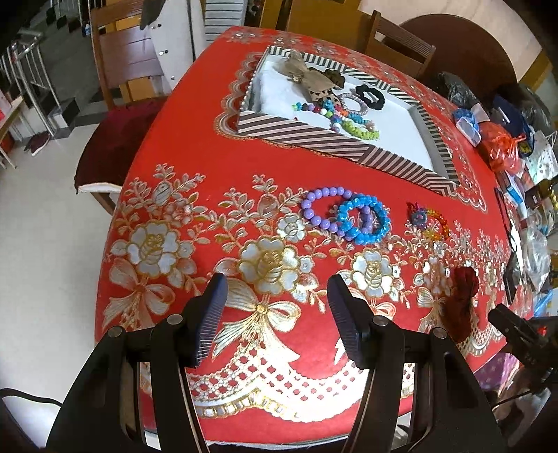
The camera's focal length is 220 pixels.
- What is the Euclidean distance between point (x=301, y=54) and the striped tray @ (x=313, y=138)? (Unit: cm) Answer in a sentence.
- Measured point to point, point (x=301, y=54) and the striped tray @ (x=313, y=138) are 22.3 cm apart.
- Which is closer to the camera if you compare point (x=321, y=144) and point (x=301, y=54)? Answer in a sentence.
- Weighing point (x=321, y=144) against point (x=301, y=54) for camera distance, the nearer is point (x=321, y=144).
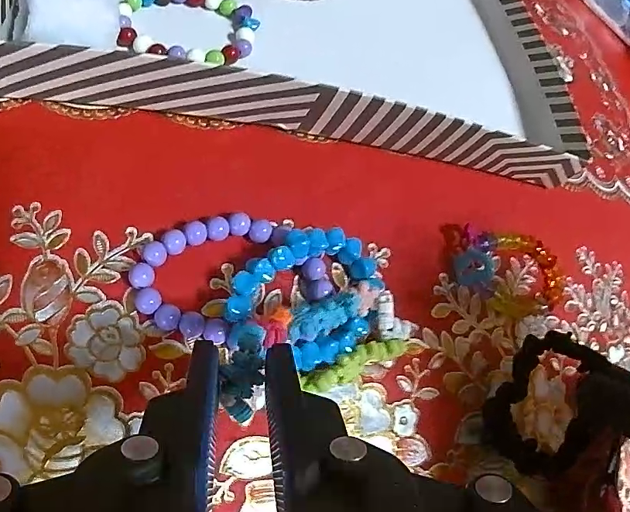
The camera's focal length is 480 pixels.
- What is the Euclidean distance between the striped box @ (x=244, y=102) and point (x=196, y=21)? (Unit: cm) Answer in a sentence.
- Measured point to point, the striped box @ (x=244, y=102) and point (x=196, y=21) are 7.2 cm apart.
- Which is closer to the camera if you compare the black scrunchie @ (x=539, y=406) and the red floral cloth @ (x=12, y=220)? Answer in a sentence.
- Weighing the black scrunchie @ (x=539, y=406) against the red floral cloth @ (x=12, y=220) for camera distance, the nearer is the red floral cloth.
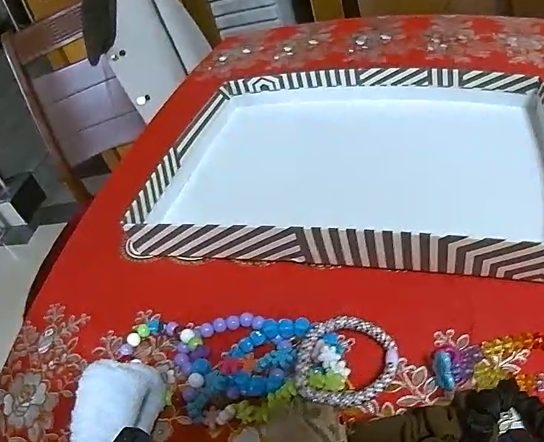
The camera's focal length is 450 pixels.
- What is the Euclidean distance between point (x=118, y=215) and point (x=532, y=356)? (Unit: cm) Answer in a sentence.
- Measured point to point, point (x=118, y=215) and point (x=532, y=356) are 36.9 cm apart.
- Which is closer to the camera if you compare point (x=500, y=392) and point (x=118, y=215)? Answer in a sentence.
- Weighing point (x=500, y=392) against point (x=118, y=215) for camera distance, the nearer is point (x=500, y=392).
